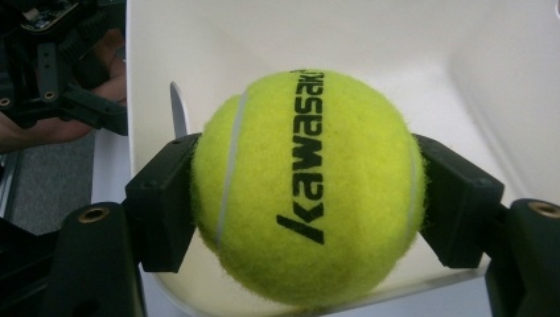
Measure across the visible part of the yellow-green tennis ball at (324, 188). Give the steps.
Physical span ≈ 6.3 cm
Edges: (193, 188), (423, 188)
Apparent span = 423 - 193 = 230 px
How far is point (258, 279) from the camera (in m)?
0.071
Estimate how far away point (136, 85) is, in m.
0.119
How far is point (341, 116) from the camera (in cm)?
7.3
